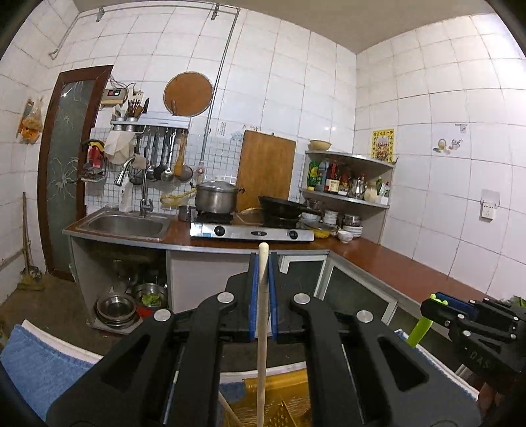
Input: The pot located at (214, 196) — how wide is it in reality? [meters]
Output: Approximately 0.237 meters
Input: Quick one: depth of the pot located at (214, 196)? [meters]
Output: Approximately 1.079 meters
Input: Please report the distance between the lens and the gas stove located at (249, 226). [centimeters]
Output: Approximately 108.5 centimeters
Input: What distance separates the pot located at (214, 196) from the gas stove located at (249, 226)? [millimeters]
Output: Approximately 247 millimeters
